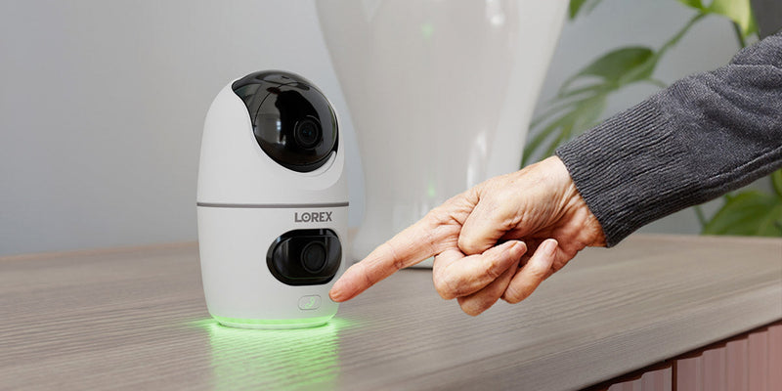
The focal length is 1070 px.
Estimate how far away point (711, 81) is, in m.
0.60
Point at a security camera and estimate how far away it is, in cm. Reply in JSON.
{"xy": [271, 203], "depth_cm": 55.3}
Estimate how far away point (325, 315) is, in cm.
57.7
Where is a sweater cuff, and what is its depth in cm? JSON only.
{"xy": [625, 169], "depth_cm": 59.5}
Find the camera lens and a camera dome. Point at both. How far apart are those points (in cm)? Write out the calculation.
Camera lens: pixel (305, 257), depth ≈ 56.4 cm
Camera dome: pixel (289, 118), depth ≈ 55.8 cm
Difference in the image plane ≈ 7.3 cm
Depth difference = 56.4 - 55.8 = 0.6 cm
Straight-line distance = √(difference in the image plane² + depth difference²) = √(7.3² + 0.6²) = 7.3 cm
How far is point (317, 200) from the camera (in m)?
0.56
